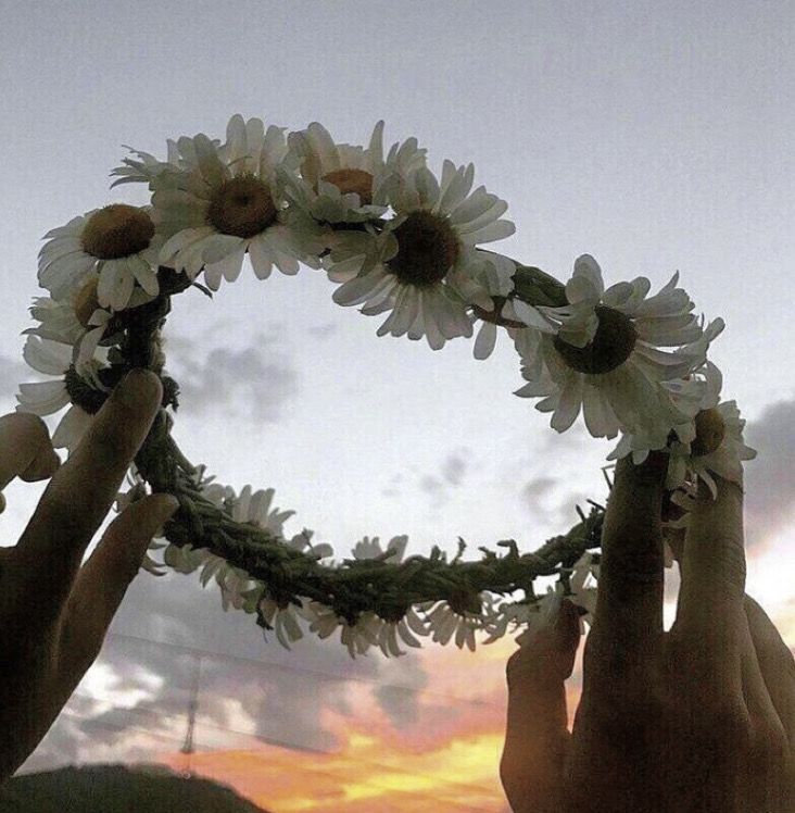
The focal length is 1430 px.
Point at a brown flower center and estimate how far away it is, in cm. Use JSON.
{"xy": [602, 345], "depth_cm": 37.1}
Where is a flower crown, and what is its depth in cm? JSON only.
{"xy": [419, 295], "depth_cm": 37.8}
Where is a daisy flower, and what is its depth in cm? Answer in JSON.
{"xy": [609, 352], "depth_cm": 37.3}
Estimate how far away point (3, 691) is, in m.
0.365
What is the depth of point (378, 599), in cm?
53.6
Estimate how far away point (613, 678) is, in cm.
38.9
